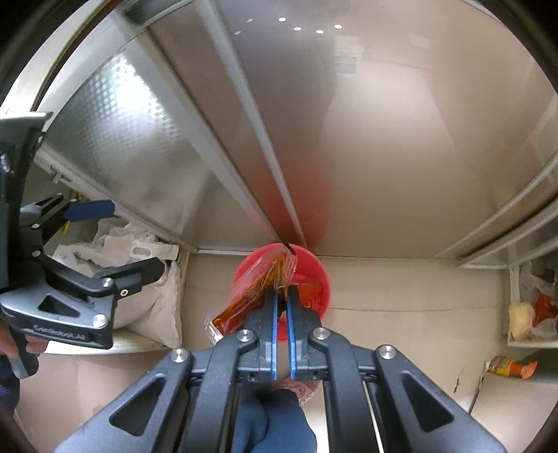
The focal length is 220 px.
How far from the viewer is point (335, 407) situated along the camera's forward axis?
44 mm

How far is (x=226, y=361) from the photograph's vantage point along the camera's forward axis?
0.063 metres

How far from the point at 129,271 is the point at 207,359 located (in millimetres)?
96

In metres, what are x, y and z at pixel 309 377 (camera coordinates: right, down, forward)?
(0.011, 0.050, 0.064)

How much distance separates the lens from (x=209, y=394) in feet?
0.160

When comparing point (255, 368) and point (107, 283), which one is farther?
point (107, 283)

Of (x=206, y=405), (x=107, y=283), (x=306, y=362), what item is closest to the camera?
(x=206, y=405)

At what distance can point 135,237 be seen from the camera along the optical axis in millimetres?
484

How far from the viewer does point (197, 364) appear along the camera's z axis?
0.066 meters

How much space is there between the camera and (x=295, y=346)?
74 mm

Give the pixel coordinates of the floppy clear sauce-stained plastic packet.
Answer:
(251,296)

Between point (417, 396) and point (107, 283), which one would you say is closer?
point (417, 396)

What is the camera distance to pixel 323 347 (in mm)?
71

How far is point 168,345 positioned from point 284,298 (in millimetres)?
636

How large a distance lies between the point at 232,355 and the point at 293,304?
46 millimetres

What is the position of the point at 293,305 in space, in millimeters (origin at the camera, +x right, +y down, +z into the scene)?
(7, 34, 104)

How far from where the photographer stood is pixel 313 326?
0.283 feet
